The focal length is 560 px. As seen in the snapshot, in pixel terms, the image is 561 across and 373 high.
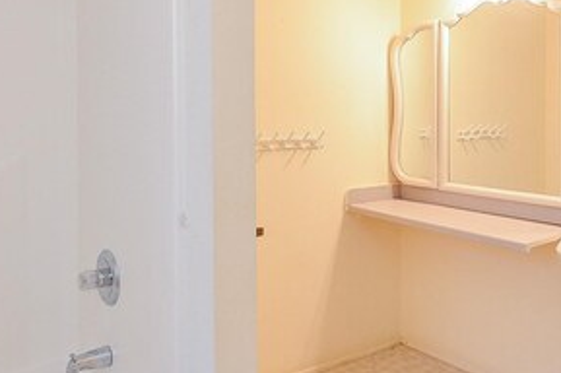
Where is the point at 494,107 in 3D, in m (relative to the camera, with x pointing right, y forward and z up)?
(0.97, 2.78, 0.38)

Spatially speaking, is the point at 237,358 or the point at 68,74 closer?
the point at 237,358

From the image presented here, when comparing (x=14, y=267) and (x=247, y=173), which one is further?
(x=14, y=267)

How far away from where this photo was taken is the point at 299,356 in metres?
2.86

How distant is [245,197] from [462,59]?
1935 mm

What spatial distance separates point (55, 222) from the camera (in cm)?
185

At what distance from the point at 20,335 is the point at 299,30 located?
1.79m

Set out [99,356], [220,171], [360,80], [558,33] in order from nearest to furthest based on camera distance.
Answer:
[220,171] → [99,356] → [558,33] → [360,80]

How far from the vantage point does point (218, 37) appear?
1.22 metres

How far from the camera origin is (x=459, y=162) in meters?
2.90

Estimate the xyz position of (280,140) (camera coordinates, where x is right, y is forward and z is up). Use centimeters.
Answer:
(-1, 265, 22)

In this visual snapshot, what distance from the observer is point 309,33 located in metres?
2.70

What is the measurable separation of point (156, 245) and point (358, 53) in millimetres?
1825

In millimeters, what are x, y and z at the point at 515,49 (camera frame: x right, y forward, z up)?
(1036, 2690, 628)

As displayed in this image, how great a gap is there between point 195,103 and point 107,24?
572 millimetres

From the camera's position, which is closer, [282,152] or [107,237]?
[107,237]

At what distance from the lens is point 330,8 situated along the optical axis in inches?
109

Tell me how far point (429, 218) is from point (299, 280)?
0.67 m

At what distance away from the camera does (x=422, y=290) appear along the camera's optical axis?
3.18m

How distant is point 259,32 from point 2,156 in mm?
1275

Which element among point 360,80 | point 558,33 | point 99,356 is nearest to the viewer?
point 99,356

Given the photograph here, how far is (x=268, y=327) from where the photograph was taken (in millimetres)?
2721

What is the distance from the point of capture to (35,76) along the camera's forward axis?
5.81 feet
